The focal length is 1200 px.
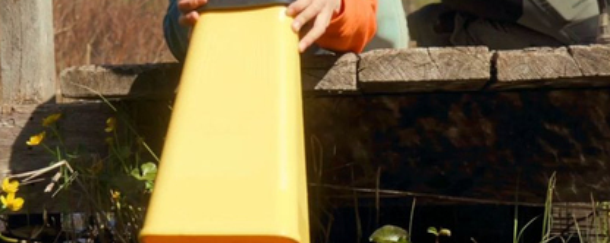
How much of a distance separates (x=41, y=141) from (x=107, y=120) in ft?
0.95

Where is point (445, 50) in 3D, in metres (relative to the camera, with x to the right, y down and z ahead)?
(0.33, -0.17, 2.82)

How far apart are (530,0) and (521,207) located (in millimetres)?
679

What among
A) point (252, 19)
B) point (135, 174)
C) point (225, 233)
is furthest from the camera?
point (135, 174)

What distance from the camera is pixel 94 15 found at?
712 centimetres

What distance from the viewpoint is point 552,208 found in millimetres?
3384

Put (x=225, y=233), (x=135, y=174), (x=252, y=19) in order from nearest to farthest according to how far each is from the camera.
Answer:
1. (x=225, y=233)
2. (x=252, y=19)
3. (x=135, y=174)

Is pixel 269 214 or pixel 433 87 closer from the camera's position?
pixel 269 214

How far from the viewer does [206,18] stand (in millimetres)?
2474

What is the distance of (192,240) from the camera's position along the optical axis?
2015 millimetres

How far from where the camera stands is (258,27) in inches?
94.7

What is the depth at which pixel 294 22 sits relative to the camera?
2.41 metres

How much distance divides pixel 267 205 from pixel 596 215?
1458mm

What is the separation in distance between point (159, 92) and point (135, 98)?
0.82ft

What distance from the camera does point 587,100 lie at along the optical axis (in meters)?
3.25

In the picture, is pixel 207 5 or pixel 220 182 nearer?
pixel 220 182

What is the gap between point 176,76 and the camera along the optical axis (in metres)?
2.88

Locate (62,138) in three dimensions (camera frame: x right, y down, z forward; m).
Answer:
(-0.68, 0.05, 3.40)

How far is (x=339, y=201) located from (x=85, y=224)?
719 millimetres

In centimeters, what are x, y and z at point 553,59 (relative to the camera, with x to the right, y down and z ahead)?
(58, -15, 283)

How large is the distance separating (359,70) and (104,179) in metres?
0.74

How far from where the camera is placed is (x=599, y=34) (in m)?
3.23

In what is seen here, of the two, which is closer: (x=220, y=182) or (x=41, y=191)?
(x=220, y=182)
